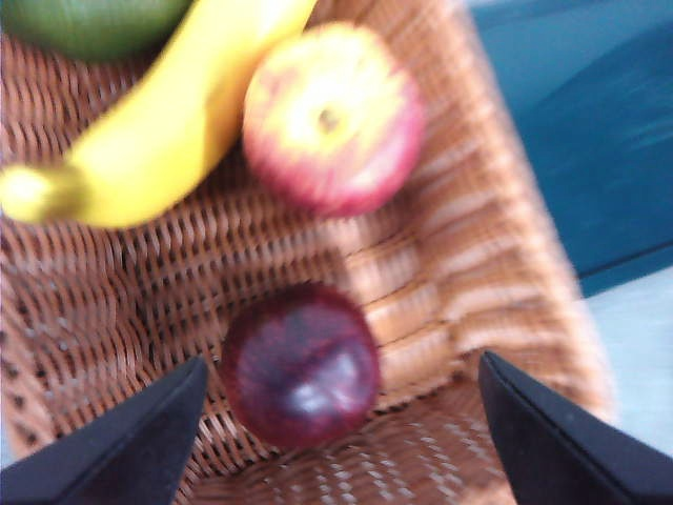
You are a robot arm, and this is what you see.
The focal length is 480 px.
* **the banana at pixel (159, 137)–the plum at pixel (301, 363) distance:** 9.3 cm
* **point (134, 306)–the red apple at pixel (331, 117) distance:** 11.9 cm
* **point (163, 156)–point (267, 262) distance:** 7.1 cm
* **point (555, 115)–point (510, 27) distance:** 5.2 cm
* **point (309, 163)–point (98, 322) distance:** 10.3 cm
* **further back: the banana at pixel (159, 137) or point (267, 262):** point (267, 262)
